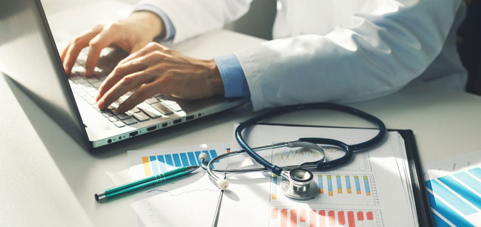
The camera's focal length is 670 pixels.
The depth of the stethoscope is 33.5 inches.
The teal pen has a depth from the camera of 34.1 inches.
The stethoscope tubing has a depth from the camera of 37.0 inches.
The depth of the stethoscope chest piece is 32.6 inches.
